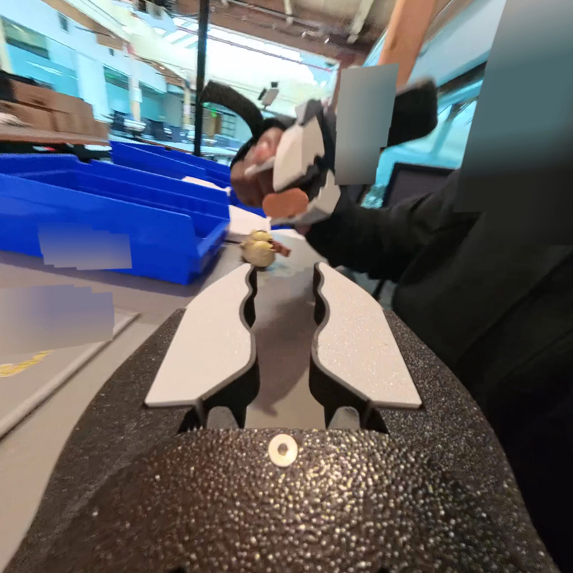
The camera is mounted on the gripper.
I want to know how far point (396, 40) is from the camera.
It's roughly 128.2 cm from the lens.

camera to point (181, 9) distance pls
Looks like 463.2 cm.

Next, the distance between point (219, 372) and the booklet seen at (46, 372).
About 21.0 cm, straight-line.

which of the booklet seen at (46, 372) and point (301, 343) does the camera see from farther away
It would be point (301, 343).

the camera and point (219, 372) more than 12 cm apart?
No

